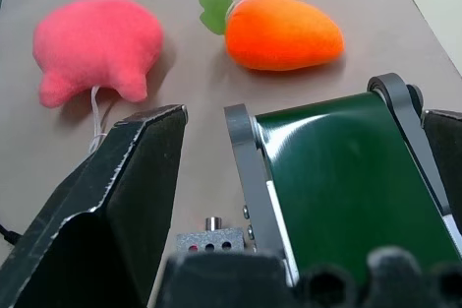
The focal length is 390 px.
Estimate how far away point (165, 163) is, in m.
0.083
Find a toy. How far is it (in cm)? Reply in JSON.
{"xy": [275, 33], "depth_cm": 29.8}
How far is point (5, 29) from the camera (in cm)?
34.9
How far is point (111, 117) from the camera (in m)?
0.299
